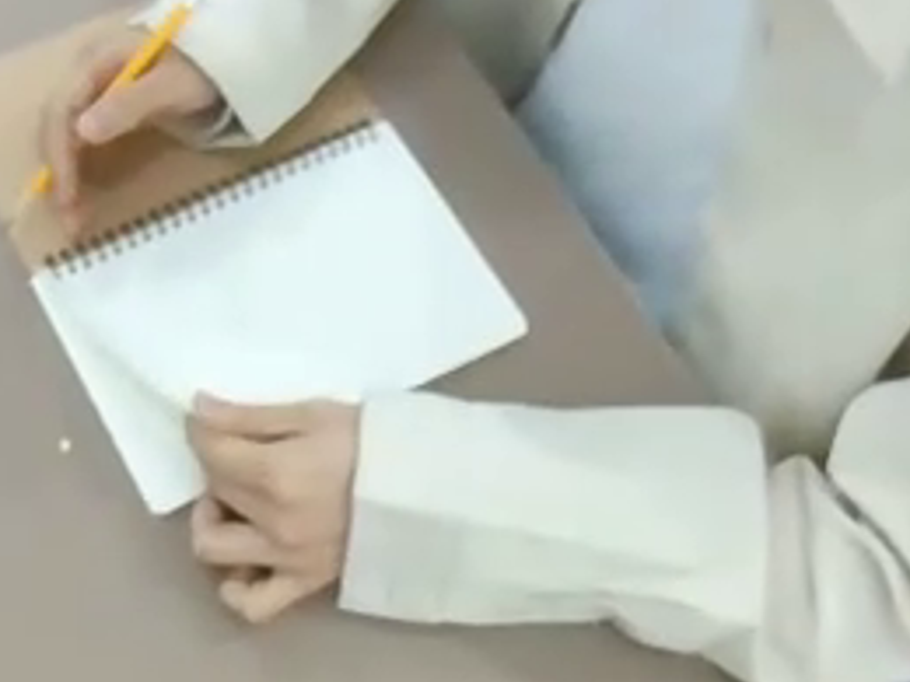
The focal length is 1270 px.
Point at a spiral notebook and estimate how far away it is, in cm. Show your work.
Position in the image: (299, 267)
Edge pixels: (75, 368), (432, 189)
Apparent span = √((432 - 75)² + (368 - 189)²) = 399 px
Physical span ≈ 20.6 cm
Distance from the camera = focal length × physical span / apparent span = 1270 × 20.6 / 399 = 65.6 cm
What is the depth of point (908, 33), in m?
0.439
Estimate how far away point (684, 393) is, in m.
0.621
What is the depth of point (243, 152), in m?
0.651
